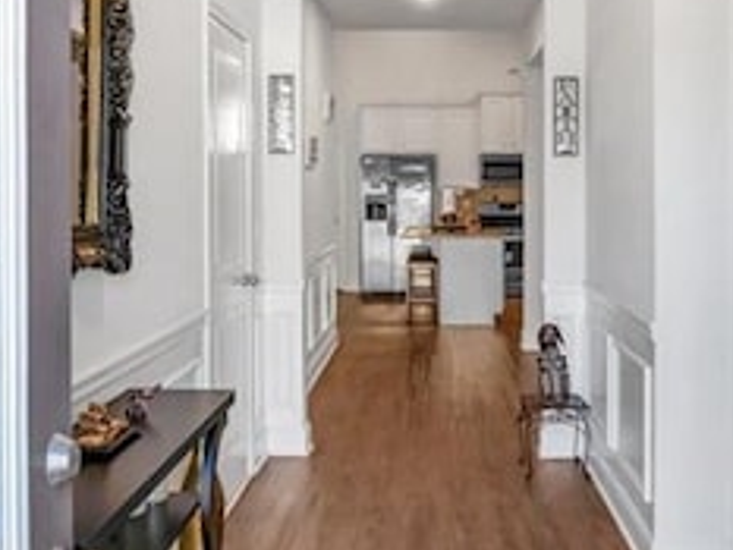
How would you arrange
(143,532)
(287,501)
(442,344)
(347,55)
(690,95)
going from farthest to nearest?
(347,55), (442,344), (287,501), (690,95), (143,532)

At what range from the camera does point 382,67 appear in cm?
1031

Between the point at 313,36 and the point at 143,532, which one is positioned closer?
the point at 143,532

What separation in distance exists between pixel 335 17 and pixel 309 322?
274 cm

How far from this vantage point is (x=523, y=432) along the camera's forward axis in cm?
448

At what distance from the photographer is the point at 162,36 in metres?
3.02

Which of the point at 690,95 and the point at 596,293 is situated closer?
the point at 690,95

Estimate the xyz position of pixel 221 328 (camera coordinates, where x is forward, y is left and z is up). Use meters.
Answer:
(3.85, 0.58, -0.21)

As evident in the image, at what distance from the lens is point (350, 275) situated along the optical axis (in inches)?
432

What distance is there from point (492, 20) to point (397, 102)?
311 cm

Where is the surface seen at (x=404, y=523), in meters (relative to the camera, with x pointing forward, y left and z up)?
(3.76, -0.16, -0.99)

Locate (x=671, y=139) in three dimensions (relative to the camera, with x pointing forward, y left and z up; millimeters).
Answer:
(3117, -1065, 472)

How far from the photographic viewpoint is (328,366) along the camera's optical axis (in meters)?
6.89

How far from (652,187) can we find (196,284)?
167 cm

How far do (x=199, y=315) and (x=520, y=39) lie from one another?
666cm

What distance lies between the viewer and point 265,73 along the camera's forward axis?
4.63m

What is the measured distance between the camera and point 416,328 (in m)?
8.73

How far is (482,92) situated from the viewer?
10.1 meters

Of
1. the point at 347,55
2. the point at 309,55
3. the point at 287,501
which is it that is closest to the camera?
the point at 287,501

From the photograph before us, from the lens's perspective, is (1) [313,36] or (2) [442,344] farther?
(2) [442,344]

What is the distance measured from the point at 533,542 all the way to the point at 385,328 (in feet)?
17.1

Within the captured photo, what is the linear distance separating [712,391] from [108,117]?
2168mm

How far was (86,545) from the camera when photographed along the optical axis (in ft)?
5.17
